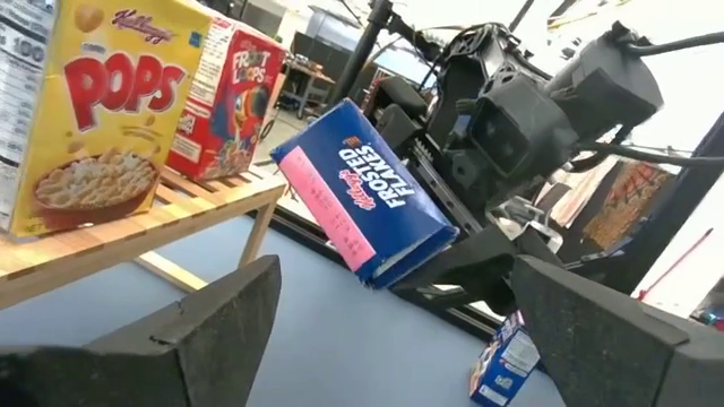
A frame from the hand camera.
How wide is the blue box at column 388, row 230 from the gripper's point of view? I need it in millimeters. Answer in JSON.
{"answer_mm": 40}
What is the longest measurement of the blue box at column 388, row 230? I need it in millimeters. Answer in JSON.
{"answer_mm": 70}
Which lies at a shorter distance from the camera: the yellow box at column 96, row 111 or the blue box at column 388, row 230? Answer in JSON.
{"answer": "blue box"}
